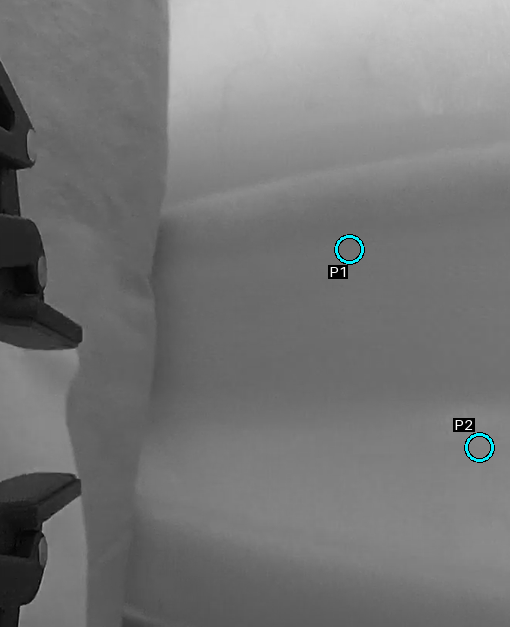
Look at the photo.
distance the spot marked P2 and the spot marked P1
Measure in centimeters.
Roughly 10.8 cm in a straight line.
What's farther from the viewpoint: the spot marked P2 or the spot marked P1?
The spot marked P1 is the farther one.
